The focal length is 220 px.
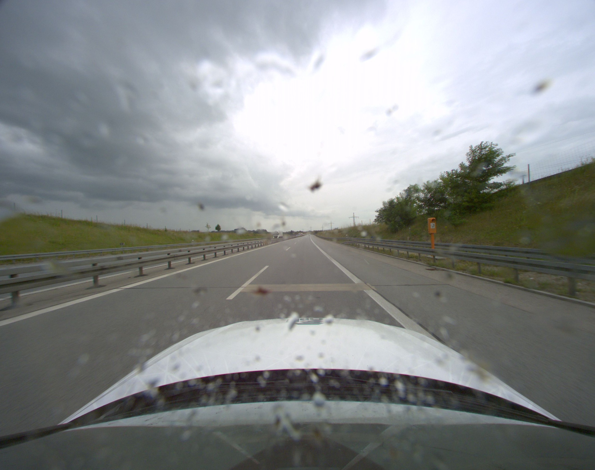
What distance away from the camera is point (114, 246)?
27.3 m

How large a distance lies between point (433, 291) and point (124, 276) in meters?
11.9

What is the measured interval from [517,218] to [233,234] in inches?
2837

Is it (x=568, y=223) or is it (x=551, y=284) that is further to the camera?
(x=568, y=223)

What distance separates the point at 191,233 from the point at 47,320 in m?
50.7

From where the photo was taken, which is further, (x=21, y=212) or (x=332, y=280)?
(x=21, y=212)

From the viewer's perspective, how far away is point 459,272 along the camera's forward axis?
27.3 ft

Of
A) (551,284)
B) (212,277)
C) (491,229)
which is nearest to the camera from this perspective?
(551,284)

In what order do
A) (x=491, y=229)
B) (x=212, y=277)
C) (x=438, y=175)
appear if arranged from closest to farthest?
(x=212, y=277) → (x=491, y=229) → (x=438, y=175)

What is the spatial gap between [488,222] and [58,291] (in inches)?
809

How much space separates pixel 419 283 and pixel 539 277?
134 inches

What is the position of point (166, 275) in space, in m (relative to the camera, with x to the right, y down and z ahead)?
(-5.41, 1.64, 8.89)

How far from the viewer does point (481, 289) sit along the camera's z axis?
235 inches

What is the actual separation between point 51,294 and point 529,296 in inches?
507

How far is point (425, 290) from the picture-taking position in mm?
5922

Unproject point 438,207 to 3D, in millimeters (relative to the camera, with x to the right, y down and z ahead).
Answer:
(12415, -2388, 20267)

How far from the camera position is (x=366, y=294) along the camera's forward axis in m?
5.68

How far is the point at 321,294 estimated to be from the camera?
5674 millimetres

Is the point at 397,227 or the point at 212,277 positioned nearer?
the point at 212,277

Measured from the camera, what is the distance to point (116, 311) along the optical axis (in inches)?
181

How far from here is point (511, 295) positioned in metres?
5.37

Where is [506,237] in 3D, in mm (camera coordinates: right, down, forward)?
(10130, 206, 10983)

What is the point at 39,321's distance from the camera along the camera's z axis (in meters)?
4.09
